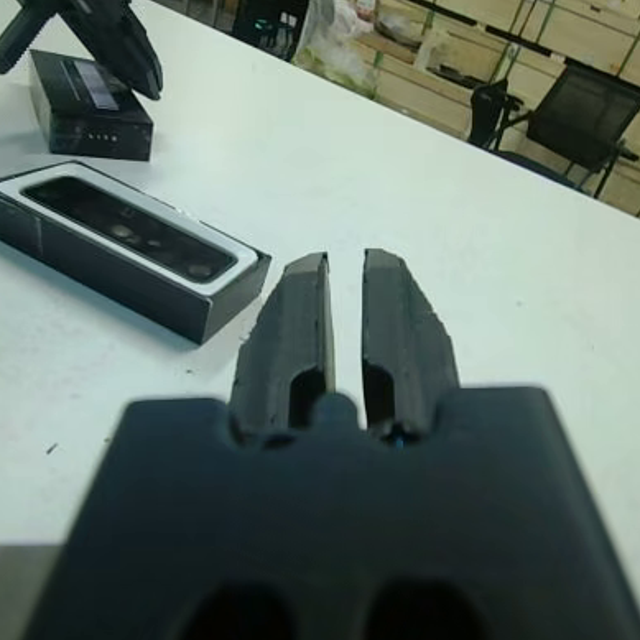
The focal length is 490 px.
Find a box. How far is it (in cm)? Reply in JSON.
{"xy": [109, 236], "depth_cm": 19.0}
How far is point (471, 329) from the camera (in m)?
0.27
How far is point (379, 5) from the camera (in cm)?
323.1
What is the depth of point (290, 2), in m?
3.58
